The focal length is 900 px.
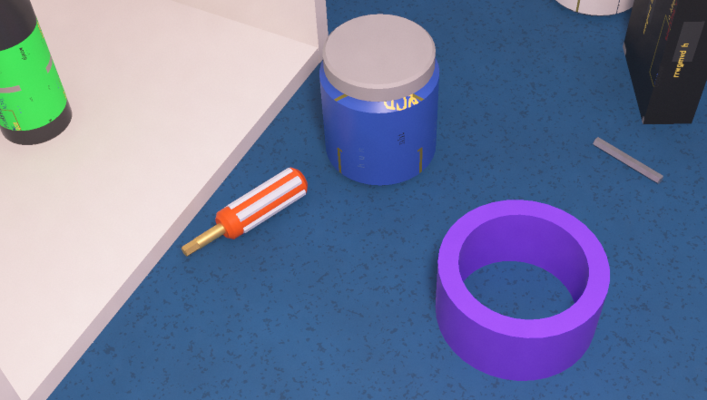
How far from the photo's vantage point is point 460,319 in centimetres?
51.6

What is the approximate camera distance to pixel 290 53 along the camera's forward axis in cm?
70.7

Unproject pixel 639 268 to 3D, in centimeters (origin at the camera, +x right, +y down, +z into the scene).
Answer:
(18.5, 4.4, 58.3)

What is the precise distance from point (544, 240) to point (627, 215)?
8.2 centimetres

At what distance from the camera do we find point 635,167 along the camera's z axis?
0.633 metres

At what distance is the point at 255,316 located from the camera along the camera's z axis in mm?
570

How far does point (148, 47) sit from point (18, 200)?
17.0 cm

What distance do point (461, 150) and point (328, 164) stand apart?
9.8 cm

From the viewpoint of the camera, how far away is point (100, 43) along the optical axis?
28.47 inches

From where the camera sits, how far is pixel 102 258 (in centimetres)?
58.4

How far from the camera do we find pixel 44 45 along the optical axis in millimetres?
618

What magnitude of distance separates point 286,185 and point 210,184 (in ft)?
0.187

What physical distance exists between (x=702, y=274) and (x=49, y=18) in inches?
21.30

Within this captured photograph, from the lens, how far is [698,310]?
0.560 metres

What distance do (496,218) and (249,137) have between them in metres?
0.202

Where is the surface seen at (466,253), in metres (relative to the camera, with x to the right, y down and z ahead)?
(0.070, 0.033, 0.557)

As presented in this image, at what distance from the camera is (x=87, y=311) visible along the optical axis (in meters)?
0.558

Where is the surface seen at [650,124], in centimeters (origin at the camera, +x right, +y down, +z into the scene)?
(22.0, -5.6, 66.5)
